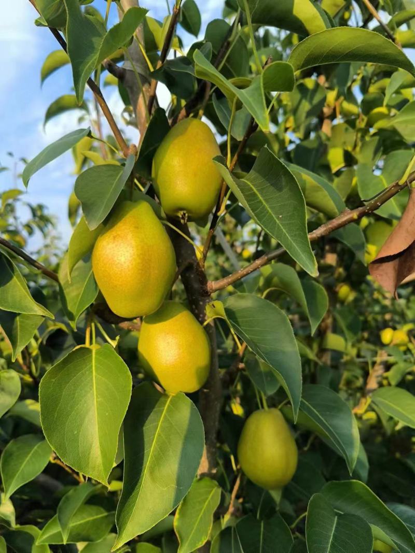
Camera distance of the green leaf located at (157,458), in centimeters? 52.4 centimeters
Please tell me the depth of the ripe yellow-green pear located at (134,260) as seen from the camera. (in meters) 0.506 meters
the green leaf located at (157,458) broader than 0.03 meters yep
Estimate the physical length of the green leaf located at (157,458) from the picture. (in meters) 0.117 meters
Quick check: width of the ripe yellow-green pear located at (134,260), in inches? 2.4 inches
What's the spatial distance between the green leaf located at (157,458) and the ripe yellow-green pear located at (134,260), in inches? 5.7 inches
